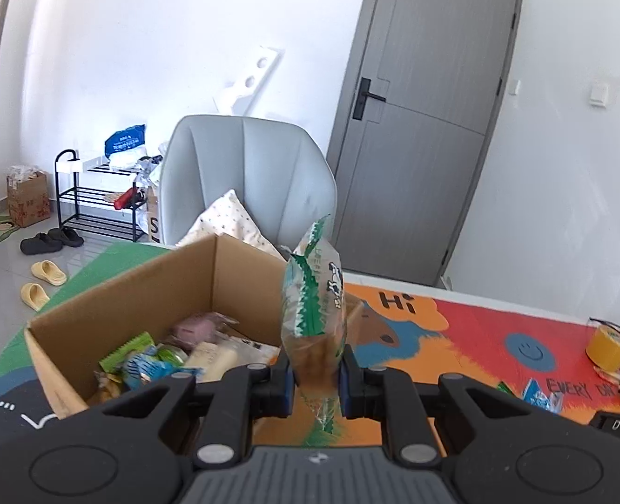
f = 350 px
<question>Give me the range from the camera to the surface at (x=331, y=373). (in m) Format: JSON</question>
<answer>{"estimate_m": 0.115}</answer>
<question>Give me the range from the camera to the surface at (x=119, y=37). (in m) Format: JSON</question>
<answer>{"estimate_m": 1.490}</answer>
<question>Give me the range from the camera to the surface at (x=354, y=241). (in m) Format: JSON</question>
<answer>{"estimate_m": 1.978}</answer>
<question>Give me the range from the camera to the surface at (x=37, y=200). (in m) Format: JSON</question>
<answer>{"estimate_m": 1.774}</answer>
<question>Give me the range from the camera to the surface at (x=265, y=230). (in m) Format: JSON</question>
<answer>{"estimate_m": 0.902}</answer>
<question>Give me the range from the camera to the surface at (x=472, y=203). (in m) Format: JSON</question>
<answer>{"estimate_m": 1.802}</answer>
